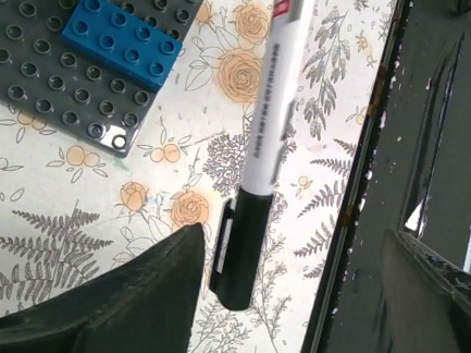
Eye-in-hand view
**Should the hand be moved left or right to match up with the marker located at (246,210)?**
Left

